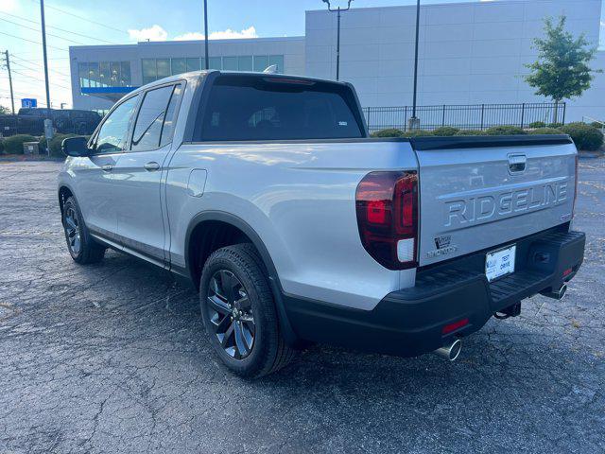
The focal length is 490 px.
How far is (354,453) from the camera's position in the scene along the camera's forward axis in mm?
2406

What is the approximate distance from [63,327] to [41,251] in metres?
3.03

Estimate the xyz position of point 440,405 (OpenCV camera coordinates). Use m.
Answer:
(0.79, 1.02, 2.83)

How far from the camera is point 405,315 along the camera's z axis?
7.24 feet

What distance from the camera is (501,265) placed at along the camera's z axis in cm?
288

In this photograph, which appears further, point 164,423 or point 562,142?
point 562,142

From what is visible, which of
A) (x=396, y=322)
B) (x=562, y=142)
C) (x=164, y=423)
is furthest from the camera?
(x=562, y=142)

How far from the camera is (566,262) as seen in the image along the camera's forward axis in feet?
10.4

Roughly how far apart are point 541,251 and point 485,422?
1.13 metres

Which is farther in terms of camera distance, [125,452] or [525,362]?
[525,362]

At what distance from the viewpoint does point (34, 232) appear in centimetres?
780

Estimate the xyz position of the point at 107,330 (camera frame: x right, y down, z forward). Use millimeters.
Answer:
(-1536, 814, 3887)

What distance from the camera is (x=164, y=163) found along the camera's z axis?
3607mm

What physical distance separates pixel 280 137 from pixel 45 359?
7.67ft

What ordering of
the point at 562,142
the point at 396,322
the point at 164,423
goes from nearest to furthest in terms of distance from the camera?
the point at 396,322 → the point at 164,423 → the point at 562,142

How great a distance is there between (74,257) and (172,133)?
9.72ft

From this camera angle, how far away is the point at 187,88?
3652 millimetres

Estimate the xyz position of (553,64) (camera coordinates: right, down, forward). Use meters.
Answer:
(13.55, -8.75, 26.67)

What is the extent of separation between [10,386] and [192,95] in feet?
7.38

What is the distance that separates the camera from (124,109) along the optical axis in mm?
4719

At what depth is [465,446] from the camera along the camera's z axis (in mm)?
2449

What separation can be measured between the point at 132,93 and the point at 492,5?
1520 inches
